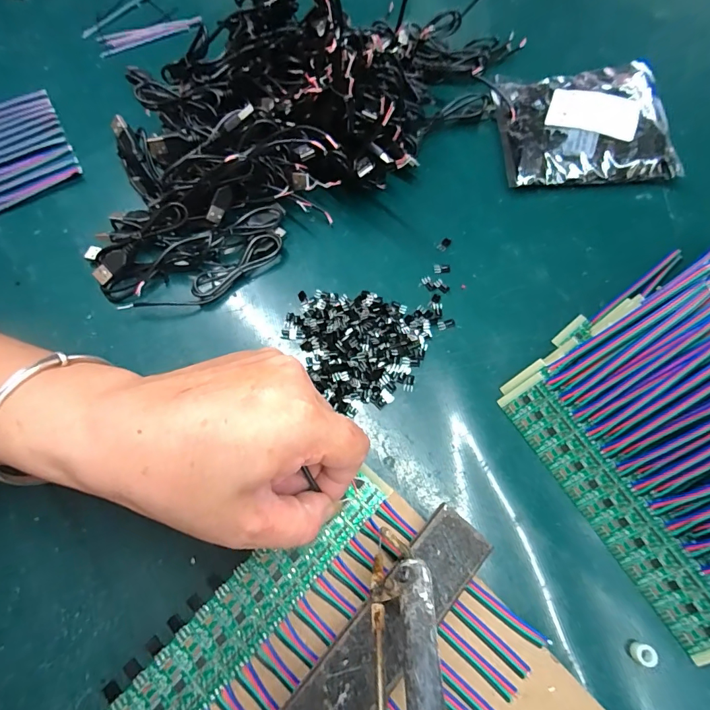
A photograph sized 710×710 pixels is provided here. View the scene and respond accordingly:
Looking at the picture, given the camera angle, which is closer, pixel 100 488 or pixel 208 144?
pixel 100 488

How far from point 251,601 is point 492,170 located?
14.16 inches

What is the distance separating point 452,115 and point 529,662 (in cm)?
40.0

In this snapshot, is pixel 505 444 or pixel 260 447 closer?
pixel 260 447

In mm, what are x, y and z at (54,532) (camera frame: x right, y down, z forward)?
(-184, 108, 254)

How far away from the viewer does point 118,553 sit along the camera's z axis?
0.25 m

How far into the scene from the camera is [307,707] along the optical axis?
0.565 feet

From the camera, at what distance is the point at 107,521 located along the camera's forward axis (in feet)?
0.84

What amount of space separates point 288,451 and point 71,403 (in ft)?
0.30

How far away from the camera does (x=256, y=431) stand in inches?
6.20

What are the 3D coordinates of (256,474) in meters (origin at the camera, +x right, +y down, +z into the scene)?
(-0.038, 0.045, 0.159)

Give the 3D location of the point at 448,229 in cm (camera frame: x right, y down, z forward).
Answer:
(7.5, -10.0, 33.4)

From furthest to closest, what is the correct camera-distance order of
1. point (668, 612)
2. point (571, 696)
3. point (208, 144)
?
point (208, 144) → point (668, 612) → point (571, 696)

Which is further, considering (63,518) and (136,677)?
(63,518)

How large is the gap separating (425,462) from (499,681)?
11.2 cm

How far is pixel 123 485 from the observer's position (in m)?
0.15

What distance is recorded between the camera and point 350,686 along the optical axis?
17.5 centimetres

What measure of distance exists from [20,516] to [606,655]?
34.6 cm

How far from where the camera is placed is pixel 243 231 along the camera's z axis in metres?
0.33

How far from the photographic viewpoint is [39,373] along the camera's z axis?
17.9 cm

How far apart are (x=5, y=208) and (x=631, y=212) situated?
1.716ft

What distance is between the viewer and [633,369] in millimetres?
236

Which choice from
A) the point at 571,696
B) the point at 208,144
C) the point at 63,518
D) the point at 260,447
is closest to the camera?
the point at 260,447
